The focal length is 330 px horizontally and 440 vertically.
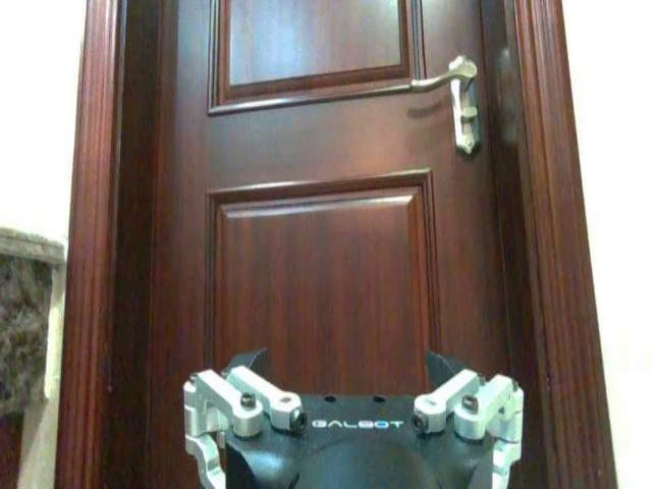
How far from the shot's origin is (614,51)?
51.6 centimetres

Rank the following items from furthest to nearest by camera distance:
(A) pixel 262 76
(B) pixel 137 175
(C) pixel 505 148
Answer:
(A) pixel 262 76 → (B) pixel 137 175 → (C) pixel 505 148

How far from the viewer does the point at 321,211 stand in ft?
2.124

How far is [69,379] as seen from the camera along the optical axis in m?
0.543

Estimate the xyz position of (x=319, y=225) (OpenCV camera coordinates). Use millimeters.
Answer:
(-24, -34, 645)

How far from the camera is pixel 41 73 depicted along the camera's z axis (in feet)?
2.149

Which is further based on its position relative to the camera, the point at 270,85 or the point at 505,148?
the point at 270,85

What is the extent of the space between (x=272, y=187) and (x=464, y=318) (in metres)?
0.408

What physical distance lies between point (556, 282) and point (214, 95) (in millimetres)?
679

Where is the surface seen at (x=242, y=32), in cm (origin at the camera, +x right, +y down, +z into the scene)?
(-19.3, -35.2, 71.0)

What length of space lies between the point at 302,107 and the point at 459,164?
322 millimetres

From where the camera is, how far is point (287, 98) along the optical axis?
2.230ft

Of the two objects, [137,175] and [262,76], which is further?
[262,76]

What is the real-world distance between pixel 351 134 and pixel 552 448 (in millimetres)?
505

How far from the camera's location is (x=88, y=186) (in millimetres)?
584

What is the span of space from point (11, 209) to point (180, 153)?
11.97 inches

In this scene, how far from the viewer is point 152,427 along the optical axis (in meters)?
0.635

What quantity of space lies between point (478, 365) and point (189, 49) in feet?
2.489

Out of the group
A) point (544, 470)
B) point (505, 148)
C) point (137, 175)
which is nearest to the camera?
point (544, 470)

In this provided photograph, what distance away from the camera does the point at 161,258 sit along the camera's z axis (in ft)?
2.204

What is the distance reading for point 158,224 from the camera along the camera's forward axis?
680mm

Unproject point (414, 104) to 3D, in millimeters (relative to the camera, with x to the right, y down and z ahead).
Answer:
(161, -213, 646)
